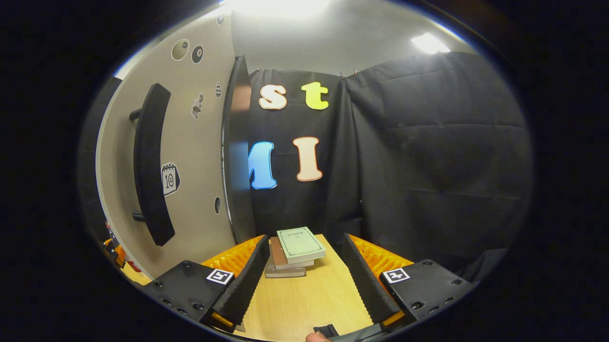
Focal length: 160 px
The point at <339, 241> has a depth from the camera of 93.7 cm.
Of the point at <335, 257> and the point at <318, 214>, the camera is farther from the point at <318, 214>.
The point at <369, 91> is at a depth of 76.6 cm.
The estimated depth of the point at <293, 125> from the camera is 87.2 cm.
Relative to the camera, the point at <336, 75> sits at a depth of 94.7 cm.
